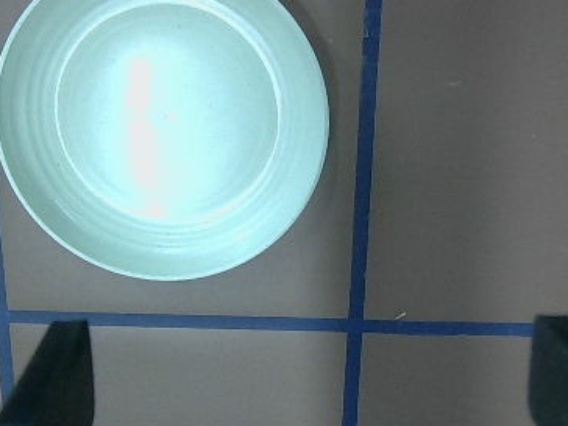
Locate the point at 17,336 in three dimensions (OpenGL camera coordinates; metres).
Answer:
(-0.181, -0.083, -0.497)

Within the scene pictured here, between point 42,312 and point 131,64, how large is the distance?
0.182 metres

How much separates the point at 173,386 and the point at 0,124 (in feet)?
0.697

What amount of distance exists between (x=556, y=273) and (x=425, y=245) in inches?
3.39

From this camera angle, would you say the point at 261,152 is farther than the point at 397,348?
No

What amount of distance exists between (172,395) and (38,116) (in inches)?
8.37

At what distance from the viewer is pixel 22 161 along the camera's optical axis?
0.432 meters

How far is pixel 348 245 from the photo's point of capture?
1.548 feet

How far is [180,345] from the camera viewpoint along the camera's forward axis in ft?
1.633

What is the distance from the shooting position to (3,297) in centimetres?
48.7

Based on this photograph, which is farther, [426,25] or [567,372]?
[426,25]

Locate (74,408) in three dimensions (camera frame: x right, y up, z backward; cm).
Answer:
(-3.8, -3.5, -13.2)

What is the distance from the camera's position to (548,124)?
0.443 m

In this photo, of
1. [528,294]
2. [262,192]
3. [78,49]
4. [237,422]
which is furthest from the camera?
[237,422]

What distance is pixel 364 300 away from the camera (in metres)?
0.485

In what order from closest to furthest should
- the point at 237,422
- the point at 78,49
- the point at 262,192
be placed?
the point at 78,49, the point at 262,192, the point at 237,422

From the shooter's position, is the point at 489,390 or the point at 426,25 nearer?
the point at 426,25

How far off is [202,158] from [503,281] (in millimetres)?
209

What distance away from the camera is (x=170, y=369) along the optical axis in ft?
1.655

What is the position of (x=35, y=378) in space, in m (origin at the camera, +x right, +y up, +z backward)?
(-0.041, -0.027, -0.121)

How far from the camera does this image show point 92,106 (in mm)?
434

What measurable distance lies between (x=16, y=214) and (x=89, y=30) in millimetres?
132

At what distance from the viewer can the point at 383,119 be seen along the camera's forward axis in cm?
44.3
